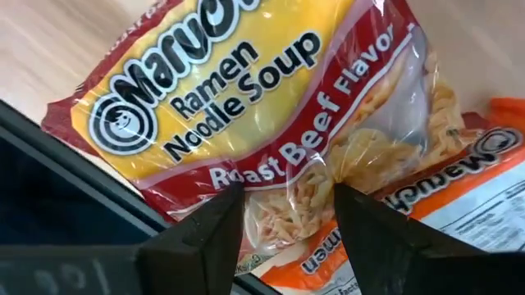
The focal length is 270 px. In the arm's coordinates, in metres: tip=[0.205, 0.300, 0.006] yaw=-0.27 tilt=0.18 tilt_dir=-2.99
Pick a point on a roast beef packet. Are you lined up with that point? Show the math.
Roast beef packet: pixel (271, 123)
Going straight down, the gripper lands at: (293, 195)
Offset right in the image ≈ -0.007 m
Offset up in the image ≈ 0.033 m
Image right, in the arm's axes = (cos(yaw), sin(yaw)) = (cos(-0.27), sin(-0.27)) = (0.964, -0.267)
Image up, in the arm's axes = (-sin(yaw), cos(yaw)) = (0.267, 0.964)
Move = offset right · image right + offset up · image up = -0.007 · (0.964, -0.267) + 0.033 · (0.267, 0.964) = (0.002, 0.034) m
Target = tip + move = (0.205, 0.300) + (0.002, 0.034) = (0.207, 0.334) m
Length of the move = √(0.002² + 0.034²) = 0.034 m
Lined up (within 0.02 m)? 0.034 ≥ 0.02, so no
